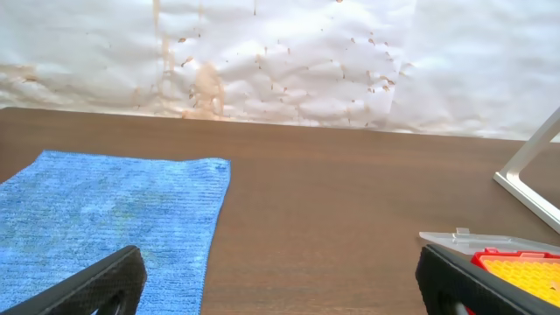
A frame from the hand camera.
Prompt: pointing at the tip box near (x=516, y=273): required horizontal and vertical move
Answer in a sentence.
Response: The move is 202 millimetres right and 123 millimetres down.

Prompt: What's the camera's distance to the cloth near (x=104, y=218)? Answer in a sentence.
Response: I'd say 336 millimetres.

Prompt: Relative to the hand, does the cloth near (x=104, y=218) fall on the left or right? Tell me briefly.
Response: Left.

